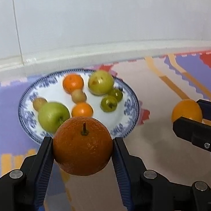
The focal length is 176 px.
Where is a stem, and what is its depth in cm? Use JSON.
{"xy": [84, 131], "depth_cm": 9.9}
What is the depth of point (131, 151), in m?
0.248
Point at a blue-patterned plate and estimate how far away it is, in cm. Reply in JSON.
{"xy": [27, 99], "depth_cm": 32.4}
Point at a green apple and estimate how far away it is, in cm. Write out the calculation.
Location: (53, 115)
Opposite edges: (41, 126), (62, 104)
Apparent span = √((62 - 41)² + (126 - 104)²) = 30 px
Real span ≈ 4.6 cm
Distance from the camera = focal length × real span / apparent span = 176 × 4.6 / 30 = 27.0 cm
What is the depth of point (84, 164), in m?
0.096
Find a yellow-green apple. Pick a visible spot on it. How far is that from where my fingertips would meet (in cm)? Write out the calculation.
Where the fingertips would meet: pixel (82, 142), depth ≈ 13.1 cm
Yellow-green apple: pixel (100, 82), depth ≈ 31.9 cm
Ahead = object depth - fingertip depth = 31.9 - 13.1 = 18.8 cm
Right of the fingertips ≈ 3.3 cm
Down from the fingertips ≈ -6.1 cm
Distance = √(ahead² + right² + down²) = √(18.8² + 3.3² + (-6.1)²) = 20.0 cm
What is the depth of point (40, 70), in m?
0.387
